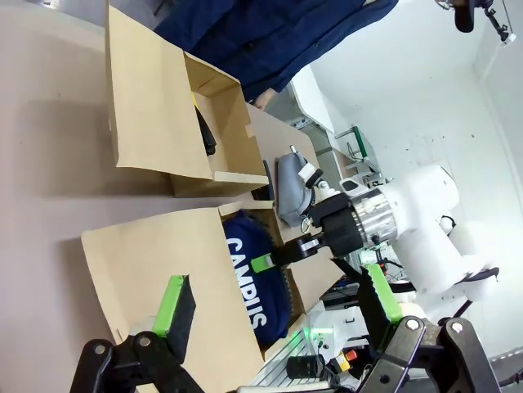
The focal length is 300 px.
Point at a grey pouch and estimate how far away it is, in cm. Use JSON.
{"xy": [295, 196], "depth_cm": 76.1}
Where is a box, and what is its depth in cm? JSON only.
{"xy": [153, 77], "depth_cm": 35.2}
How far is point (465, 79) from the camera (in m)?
2.672
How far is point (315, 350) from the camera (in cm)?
95.9
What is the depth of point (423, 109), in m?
2.921
